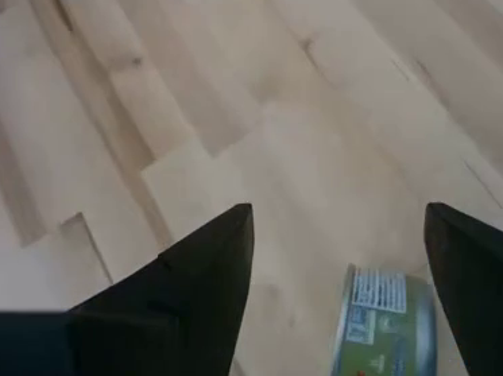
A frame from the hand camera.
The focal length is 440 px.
**Question:** What's the left/right, up/down, in/out move that gets the jaws onto the labelled can at (x=386, y=326), in cm? No need to be exact. Spell it out.
**Answer:** Right: three centimetres / down: ten centimetres / forward: seven centimetres

